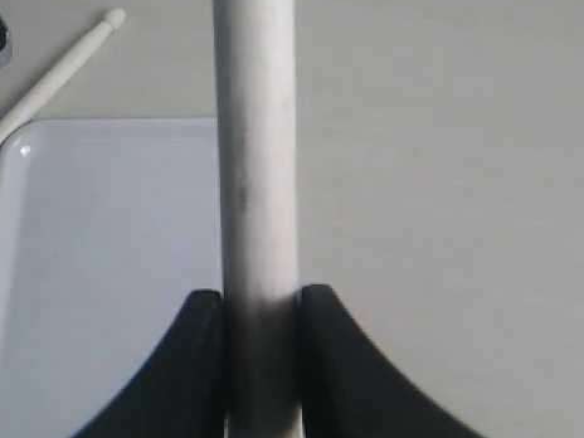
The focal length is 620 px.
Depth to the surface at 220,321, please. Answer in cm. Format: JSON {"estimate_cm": 10.5}
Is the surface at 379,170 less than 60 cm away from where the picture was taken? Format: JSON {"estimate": true}
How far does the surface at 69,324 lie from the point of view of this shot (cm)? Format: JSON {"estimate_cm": 38.5}
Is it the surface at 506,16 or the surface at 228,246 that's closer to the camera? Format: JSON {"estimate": "surface at 228,246"}
